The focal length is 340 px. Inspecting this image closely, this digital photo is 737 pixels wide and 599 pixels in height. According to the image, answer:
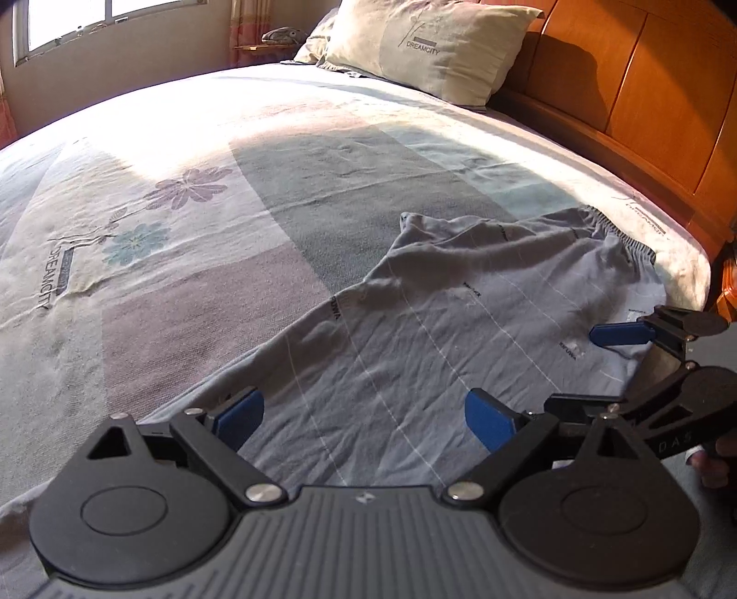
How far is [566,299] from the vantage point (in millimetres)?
262

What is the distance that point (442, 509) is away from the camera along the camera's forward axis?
56mm

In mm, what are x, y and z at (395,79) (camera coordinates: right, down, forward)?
(89, -670, 828)

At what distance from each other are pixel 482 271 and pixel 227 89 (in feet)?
2.861

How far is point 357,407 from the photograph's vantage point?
0.593ft

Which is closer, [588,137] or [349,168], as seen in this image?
[349,168]

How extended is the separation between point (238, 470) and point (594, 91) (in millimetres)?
937

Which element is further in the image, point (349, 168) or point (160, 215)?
point (349, 168)

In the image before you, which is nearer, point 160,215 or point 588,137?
point 160,215

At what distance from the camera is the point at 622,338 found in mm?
219

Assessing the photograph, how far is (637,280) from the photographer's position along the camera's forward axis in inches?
11.31

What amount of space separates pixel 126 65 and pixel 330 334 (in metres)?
2.494

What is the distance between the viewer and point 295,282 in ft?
0.820

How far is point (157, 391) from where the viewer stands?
0.579ft

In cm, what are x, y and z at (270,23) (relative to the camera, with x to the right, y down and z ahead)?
(-63.7, -194.6, 165.1)

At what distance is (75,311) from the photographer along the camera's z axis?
0.673 ft

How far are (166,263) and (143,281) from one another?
27 mm

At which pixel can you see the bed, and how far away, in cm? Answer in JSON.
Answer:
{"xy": [184, 184], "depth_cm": 34.5}
